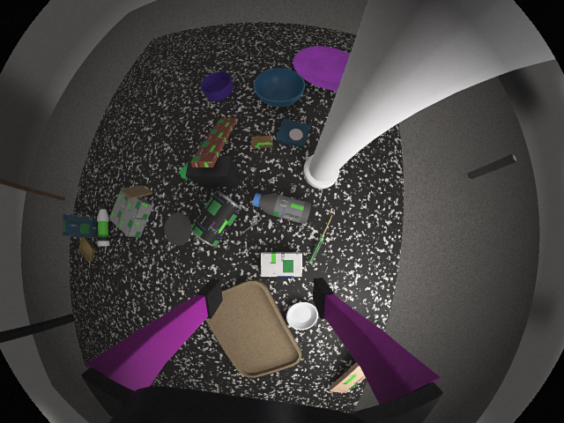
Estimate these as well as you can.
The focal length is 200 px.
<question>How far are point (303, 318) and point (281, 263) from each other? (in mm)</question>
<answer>162mm</answer>
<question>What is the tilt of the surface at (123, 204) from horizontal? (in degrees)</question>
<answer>0°</answer>
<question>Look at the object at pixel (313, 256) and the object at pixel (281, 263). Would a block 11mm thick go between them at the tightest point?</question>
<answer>Yep</answer>
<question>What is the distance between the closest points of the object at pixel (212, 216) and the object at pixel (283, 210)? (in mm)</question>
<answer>27mm</answer>
